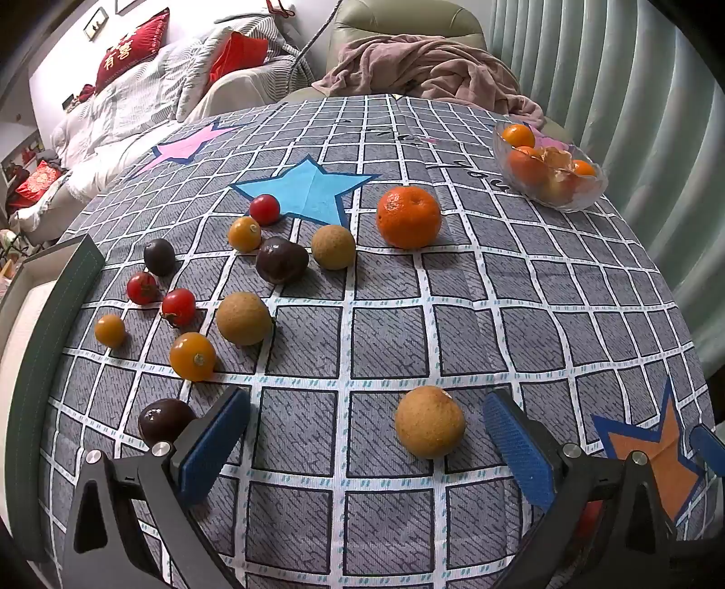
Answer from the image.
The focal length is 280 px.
Operator: After a horizontal flip of the picture, would the tan round fruit at pixel 429,422 sit further to the left or right than the dark plum?
A) left
B) right
Robot: A)
Operator: Taking horizontal pixel position as a number rising toward the right, does the mandarin at pixel 409,216 score higher than the dark plum?
A) yes
B) no
Robot: A)
Operator: Would the mandarin at pixel 409,216 lead if the mandarin at pixel 409,216 and the dark plum got reeled in toward the camera together?
A) no
B) yes
Robot: A)
Operator: Suppose the tan round fruit at pixel 429,422 was accidentally set down in the orange tomato at pixel 193,357's spot. To return it, should it go left or right in this view?
A) right
B) left
Robot: A)
Operator: Someone says the mandarin at pixel 409,216 is nearer to the camera than the tan round fruit at pixel 429,422. Are they right?
A) yes
B) no
Robot: B)
